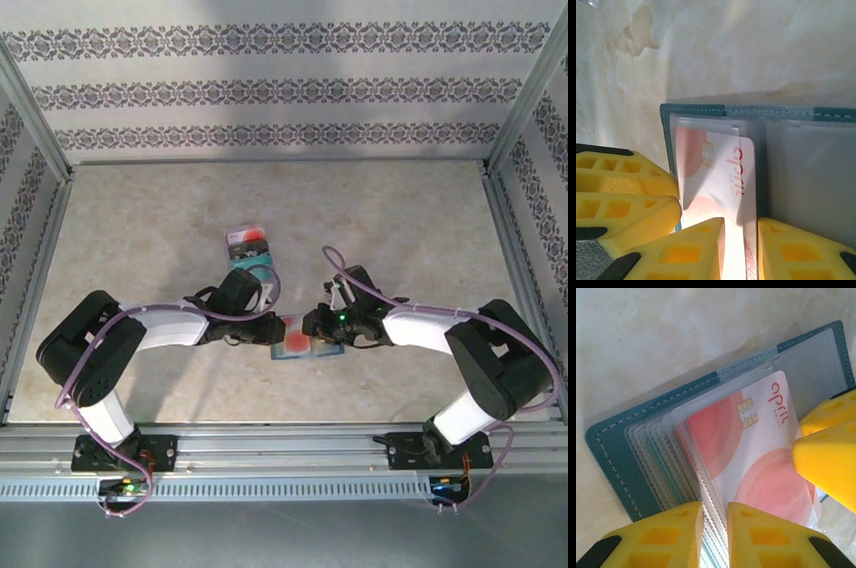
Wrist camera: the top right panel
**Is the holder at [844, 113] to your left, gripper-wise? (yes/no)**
No.

